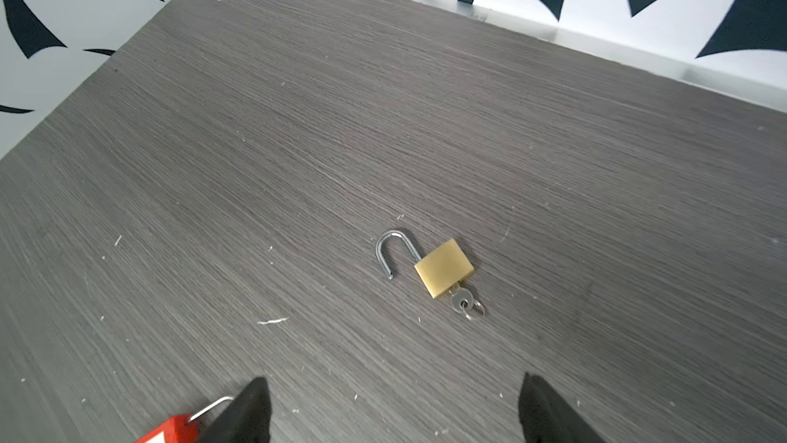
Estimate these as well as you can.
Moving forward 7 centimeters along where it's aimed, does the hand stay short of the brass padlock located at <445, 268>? Yep
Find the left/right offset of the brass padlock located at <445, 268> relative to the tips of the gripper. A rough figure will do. Right 4 centimeters
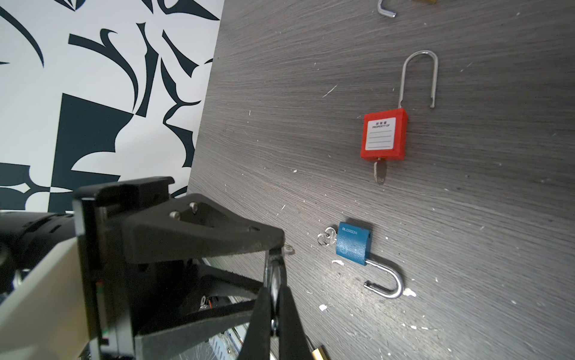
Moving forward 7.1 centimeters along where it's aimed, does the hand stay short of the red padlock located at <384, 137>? Yep
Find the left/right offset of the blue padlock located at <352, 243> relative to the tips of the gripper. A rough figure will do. Right 9 centimeters
